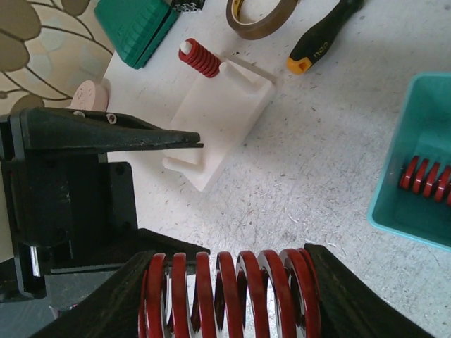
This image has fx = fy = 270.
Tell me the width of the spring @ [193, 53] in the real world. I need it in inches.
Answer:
1.1
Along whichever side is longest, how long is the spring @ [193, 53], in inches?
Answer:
2.4
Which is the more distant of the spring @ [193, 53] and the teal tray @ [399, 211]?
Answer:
spring
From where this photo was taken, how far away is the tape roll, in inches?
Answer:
13.4
